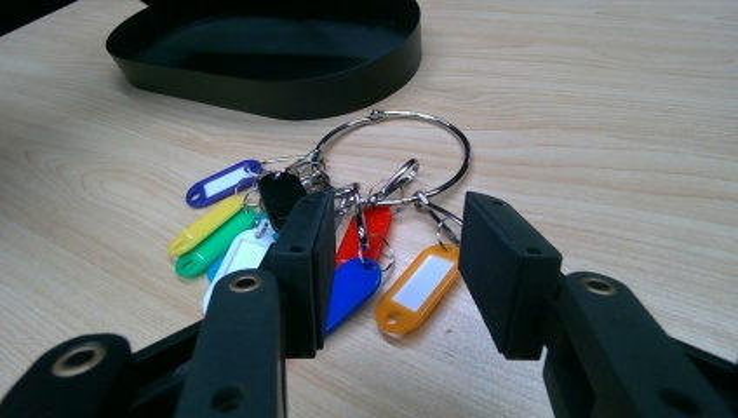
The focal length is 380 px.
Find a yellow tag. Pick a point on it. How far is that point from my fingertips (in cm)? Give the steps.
Where the fingertips would meet: at (397, 238), depth ≈ 11.2 cm
Yellow tag: at (408, 302), depth ≈ 15.2 cm
Ahead = object depth − fingertip depth = 15.2 − 11.2 = 4.0 cm
Right of the fingertips ≈ 0.7 cm
Down from the fingertips ≈ 2.9 cm
Distance = √(ahead² + right² + down²) = √(4.0² + 0.7² + 2.9²) = 5.0 cm
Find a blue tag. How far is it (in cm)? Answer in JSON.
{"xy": [357, 277], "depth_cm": 15.7}
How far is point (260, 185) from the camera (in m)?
0.186
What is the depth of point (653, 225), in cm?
16.4
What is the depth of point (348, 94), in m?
0.244
